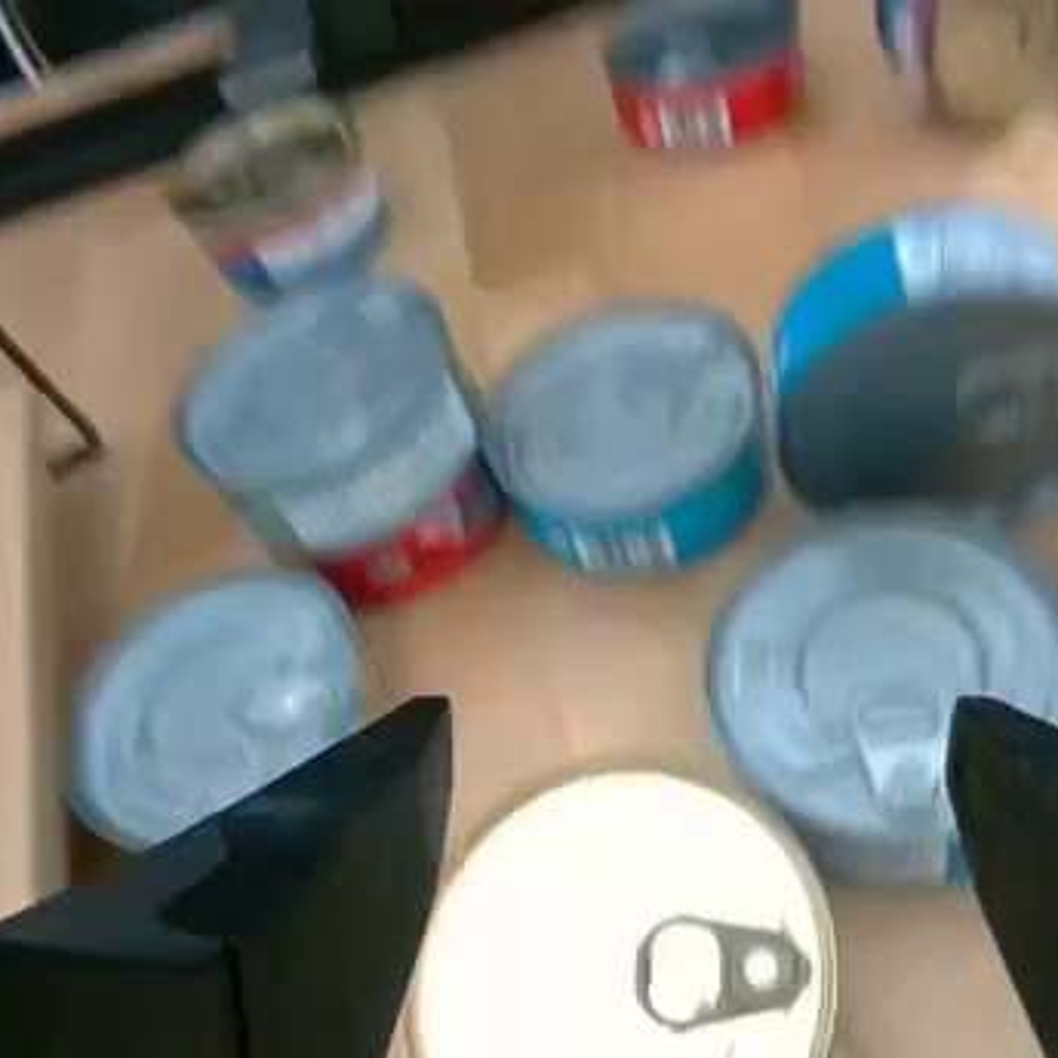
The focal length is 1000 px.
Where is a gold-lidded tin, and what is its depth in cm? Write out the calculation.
Pixel: (275, 182)
Endpoints: (191, 228), (369, 169)
Span in pixels = √((369 - 191)² + (228 - 169)²) = 188 px
Real span ≈ 7.7 cm
Distance = focal length · real span / span in pixels = 1000 · 7.7 / 188 = 41.0 cm
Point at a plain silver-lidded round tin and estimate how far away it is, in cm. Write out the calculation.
Pixel: (219, 696)
Endpoints: (72, 774), (345, 619)
Span in pixels = √((345 - 72)² + (774 - 619)²) = 314 px
Real span ≈ 8.2 cm
Distance = focal length · real span / span in pixels = 1000 · 8.2 / 314 = 26.1 cm
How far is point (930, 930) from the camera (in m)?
0.221
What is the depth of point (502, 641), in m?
0.295
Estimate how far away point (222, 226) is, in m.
0.408
